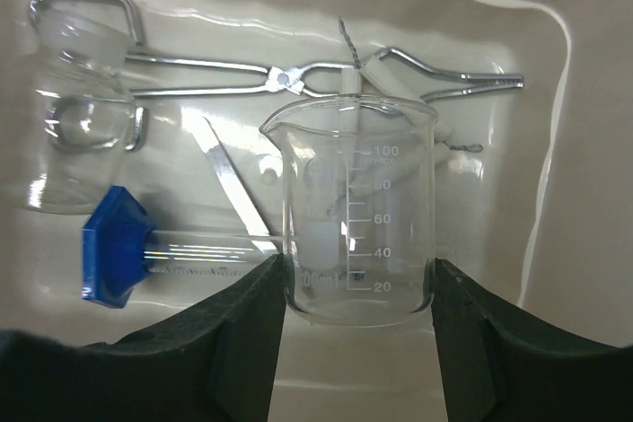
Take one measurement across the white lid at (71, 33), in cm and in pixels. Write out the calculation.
True size ~ 4.2 cm
Edges: (39, 22), (125, 52)
Size in the image = sqrt((125 - 39)**2 + (52 - 22)**2) = 91 px
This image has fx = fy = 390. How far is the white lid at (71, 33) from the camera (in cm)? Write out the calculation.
Depth = focal length * true size / size in the image = 390 * 4.2 / 91 = 18.0 cm
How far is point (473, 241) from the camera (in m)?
0.222
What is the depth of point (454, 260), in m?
0.222
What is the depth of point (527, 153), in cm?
19.3
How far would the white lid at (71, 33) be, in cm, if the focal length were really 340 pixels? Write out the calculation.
Depth = focal length * true size / size in the image = 340 * 4.2 / 91 = 15.7 cm
